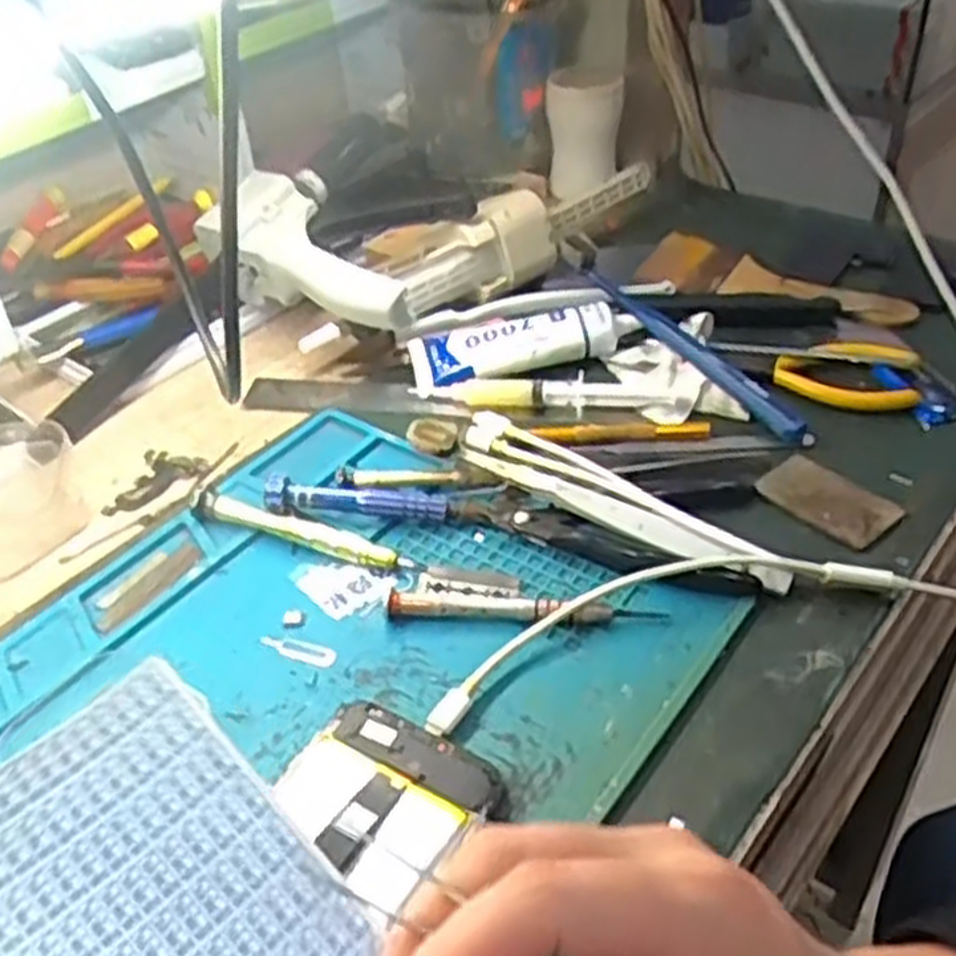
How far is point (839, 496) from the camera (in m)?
0.461
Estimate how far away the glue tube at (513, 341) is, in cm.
56.0
